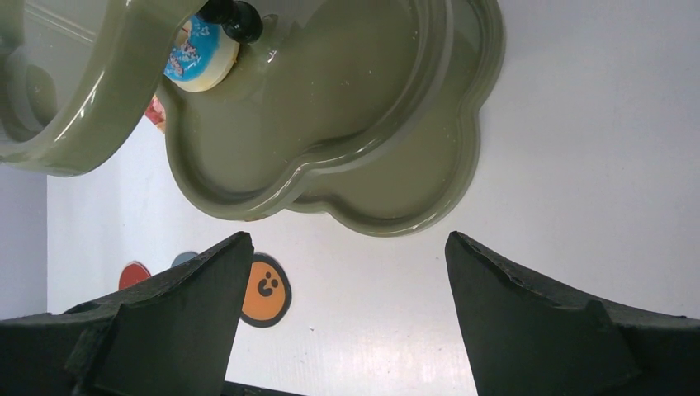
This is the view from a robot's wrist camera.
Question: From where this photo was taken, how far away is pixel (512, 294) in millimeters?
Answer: 88

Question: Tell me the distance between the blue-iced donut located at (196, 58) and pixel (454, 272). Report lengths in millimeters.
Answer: 208

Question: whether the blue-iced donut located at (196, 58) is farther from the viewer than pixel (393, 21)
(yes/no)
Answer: yes

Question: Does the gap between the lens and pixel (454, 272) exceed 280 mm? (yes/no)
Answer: no

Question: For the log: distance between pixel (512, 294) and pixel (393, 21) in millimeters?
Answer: 156

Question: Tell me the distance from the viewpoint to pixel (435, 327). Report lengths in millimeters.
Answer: 307

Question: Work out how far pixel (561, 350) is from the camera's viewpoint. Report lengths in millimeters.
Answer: 68

